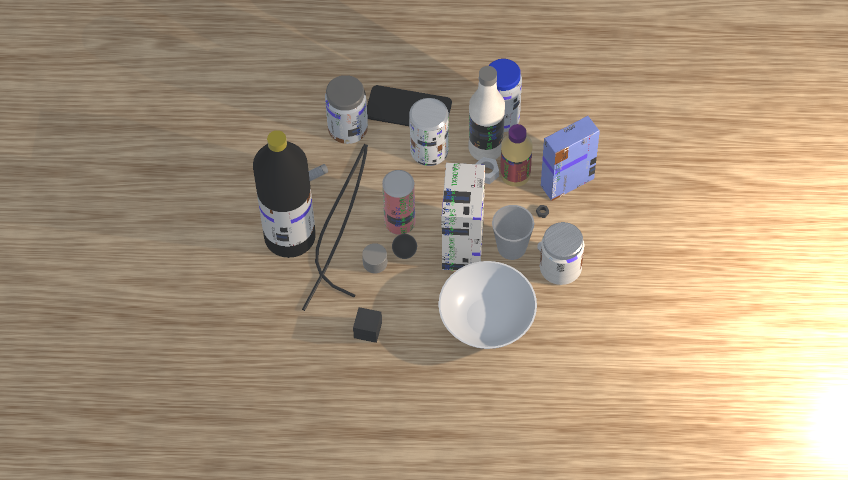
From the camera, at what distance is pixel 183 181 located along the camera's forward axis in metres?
3.652

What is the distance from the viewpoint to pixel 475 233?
11.302 feet

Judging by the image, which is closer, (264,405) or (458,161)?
(264,405)

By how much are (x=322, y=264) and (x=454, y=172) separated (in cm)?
29.7

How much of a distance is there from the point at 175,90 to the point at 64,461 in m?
0.722

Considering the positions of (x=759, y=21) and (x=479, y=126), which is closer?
(x=479, y=126)

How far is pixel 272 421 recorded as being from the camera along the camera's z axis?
3431 millimetres

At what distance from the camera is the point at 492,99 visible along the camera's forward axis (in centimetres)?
351.9

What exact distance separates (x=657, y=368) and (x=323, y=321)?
21.91 inches

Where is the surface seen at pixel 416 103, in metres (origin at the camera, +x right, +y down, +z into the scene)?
(-0.013, -0.231, 3.580)

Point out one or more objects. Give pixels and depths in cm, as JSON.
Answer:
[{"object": "jar", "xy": [346, 109], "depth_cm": 358.8}, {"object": "can", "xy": [399, 202], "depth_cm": 349.6}]

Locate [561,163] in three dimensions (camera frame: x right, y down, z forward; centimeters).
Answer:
(22.9, -12.7, 352.9)

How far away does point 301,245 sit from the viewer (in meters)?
3.553

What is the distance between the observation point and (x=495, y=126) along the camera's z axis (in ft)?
11.716

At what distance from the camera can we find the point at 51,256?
3.584 meters

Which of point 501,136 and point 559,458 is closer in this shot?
point 559,458

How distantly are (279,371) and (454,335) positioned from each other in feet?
0.965

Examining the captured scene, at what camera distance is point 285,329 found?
3.512m
